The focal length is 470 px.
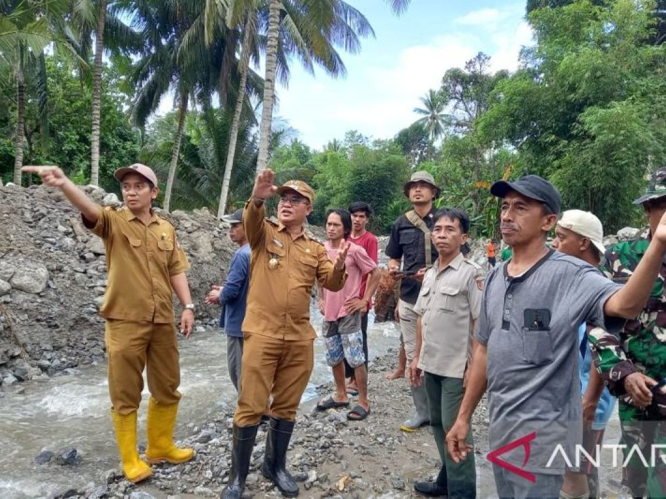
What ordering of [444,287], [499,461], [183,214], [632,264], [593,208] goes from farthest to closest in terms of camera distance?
[593,208] > [183,214] > [444,287] > [632,264] > [499,461]

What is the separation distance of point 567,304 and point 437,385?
4.82 ft

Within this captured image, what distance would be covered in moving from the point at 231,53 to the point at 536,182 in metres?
19.1

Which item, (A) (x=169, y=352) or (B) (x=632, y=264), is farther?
(A) (x=169, y=352)

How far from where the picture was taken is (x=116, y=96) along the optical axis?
947 inches

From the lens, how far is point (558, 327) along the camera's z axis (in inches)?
70.4

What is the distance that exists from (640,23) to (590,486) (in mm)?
19000

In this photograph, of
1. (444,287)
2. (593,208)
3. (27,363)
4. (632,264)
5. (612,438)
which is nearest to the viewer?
(632,264)

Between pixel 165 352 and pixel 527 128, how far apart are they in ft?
57.4

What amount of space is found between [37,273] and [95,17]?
11.0 m

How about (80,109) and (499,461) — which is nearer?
(499,461)

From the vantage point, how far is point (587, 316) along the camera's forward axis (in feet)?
5.74

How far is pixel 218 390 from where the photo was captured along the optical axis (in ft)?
20.3

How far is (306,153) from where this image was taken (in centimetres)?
4824

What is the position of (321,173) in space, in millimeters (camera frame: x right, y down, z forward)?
(-893, -6136, 38099)

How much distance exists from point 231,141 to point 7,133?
9.45 m

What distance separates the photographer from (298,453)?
3.71m

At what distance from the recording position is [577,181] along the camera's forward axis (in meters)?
15.4

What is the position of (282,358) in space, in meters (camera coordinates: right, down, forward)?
(-0.33, 0.72, 3.11)

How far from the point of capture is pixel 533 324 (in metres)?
1.84

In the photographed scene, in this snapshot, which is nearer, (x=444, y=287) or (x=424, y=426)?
(x=444, y=287)

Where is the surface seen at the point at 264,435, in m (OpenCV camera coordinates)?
(-0.60, 1.63, 4.15)

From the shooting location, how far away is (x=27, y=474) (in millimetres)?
3859
